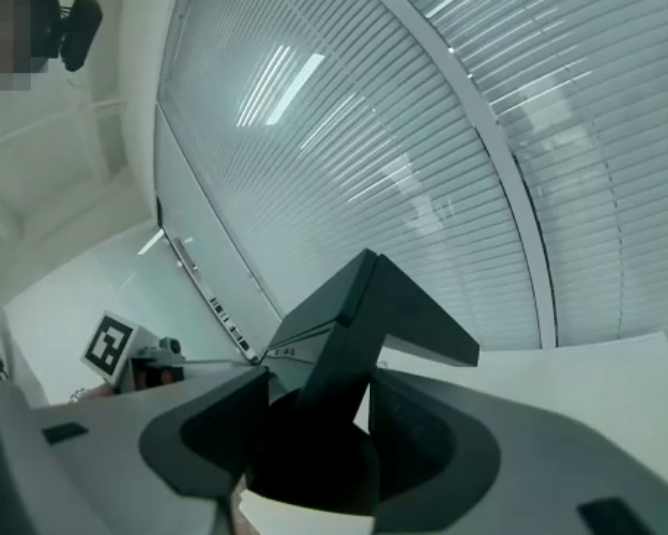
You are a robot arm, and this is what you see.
Q1. Could you estimate how far pixel column 506, row 268 is from the camera?
A1. ~0.396 m

Q2. Which sits closer to the camera, pixel column 177, row 284 or pixel column 328, row 186, in this frame?
A2. pixel column 328, row 186

Q3. Tell me how far into the scene pixel column 167, row 263 sits, measured from the camera.
A3. ~2.513 m

Q4. I want to know how far pixel column 357, row 92 is from the camera.
A4. ~0.393 m

Q5. How far off is pixel column 167, row 263 from pixel column 294, row 141?
A5. ~2.897 m

Q6. What distance is pixel column 294, row 141 from the camera at?
A6. ~0.552 m

Q7. please estimate depth for pixel column 193, row 281
A7. ~2.675 m

